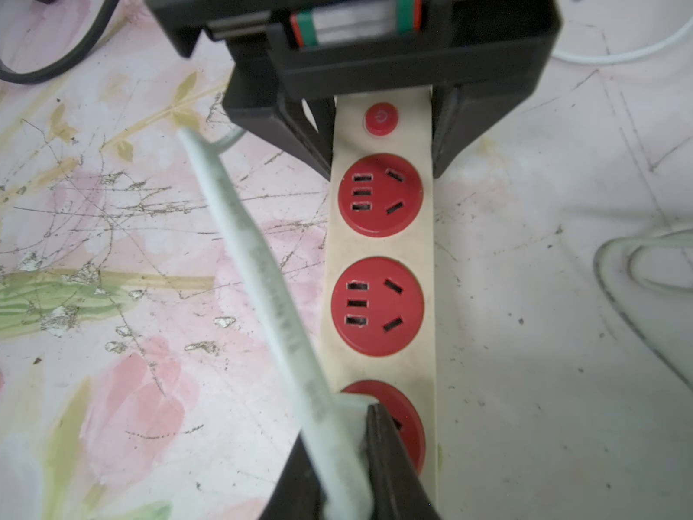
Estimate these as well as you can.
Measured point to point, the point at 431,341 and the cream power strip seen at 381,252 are 0.04 m apart.
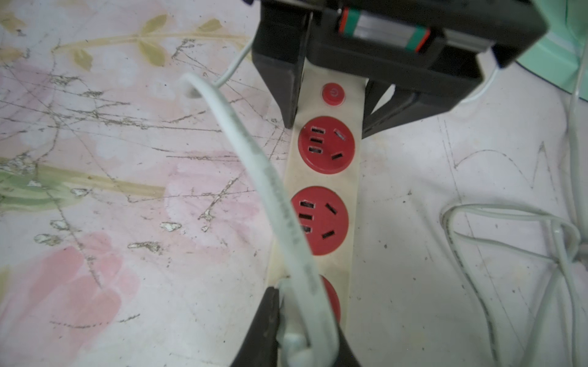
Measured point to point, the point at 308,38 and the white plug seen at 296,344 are 0.11 m apart.
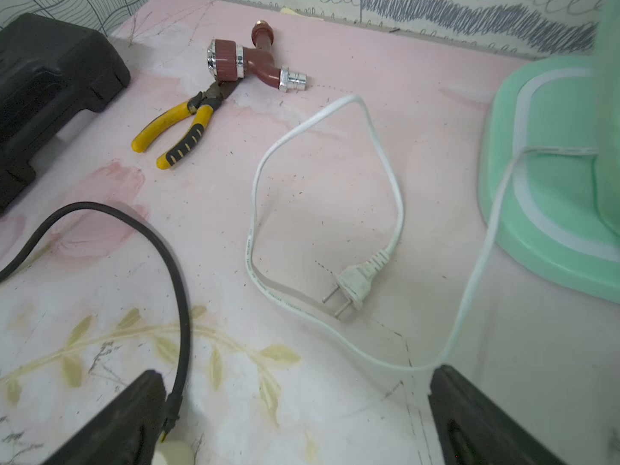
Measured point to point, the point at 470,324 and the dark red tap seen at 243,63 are 0.31 m apart.
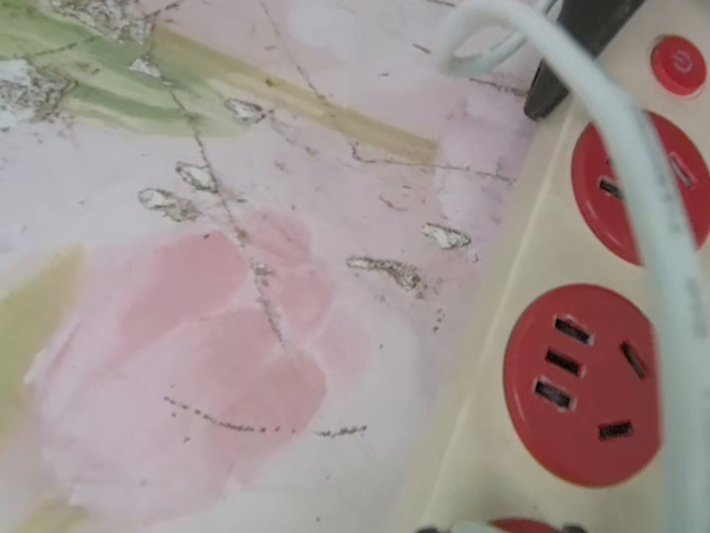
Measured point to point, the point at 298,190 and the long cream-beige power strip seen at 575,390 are 0.09 m apart.
